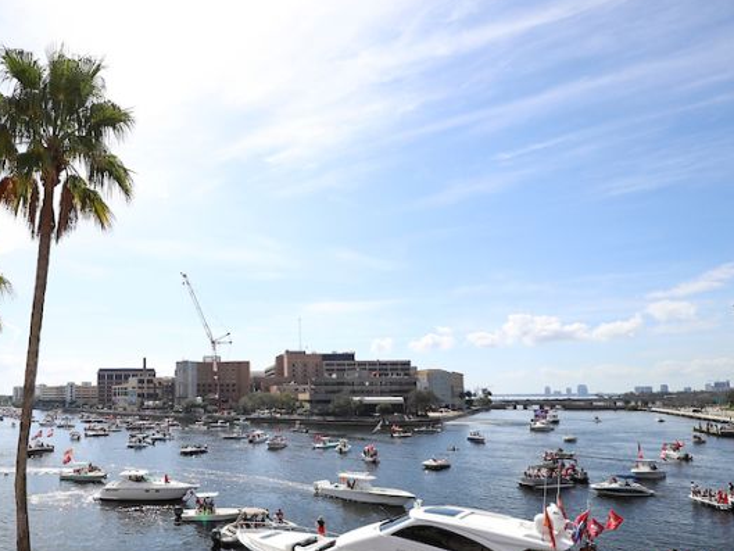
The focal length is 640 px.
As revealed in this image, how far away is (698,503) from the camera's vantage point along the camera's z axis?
65.4 metres

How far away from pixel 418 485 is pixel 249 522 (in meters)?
31.8

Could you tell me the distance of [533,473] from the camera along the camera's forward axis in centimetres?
7813

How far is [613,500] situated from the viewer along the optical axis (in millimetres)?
68043

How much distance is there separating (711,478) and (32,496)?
75056 millimetres

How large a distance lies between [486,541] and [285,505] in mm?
39604

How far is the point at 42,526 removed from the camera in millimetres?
42811

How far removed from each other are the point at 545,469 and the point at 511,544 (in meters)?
62.2

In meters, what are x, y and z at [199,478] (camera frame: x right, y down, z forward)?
(-19.57, 23.92, 71.36)

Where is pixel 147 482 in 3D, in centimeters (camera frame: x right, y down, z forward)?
(-2033, 1944, 5563)

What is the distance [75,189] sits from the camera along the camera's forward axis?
435 inches

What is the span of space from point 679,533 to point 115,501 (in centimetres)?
4432

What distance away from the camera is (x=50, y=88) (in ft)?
35.8

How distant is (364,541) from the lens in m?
23.7

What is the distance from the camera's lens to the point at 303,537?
96.8 ft

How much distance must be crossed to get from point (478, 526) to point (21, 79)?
18.8 m

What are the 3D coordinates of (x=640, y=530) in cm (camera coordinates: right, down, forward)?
(1922, 1940, 5333)

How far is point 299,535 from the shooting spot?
1195 inches
